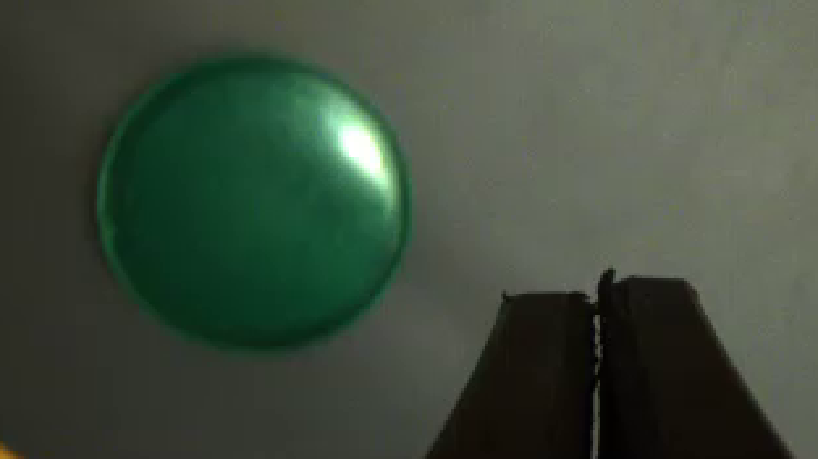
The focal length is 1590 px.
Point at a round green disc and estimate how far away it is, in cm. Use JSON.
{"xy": [253, 200], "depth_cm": 40.3}
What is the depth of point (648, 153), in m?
0.415
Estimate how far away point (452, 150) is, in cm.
40.9
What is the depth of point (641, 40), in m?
0.412
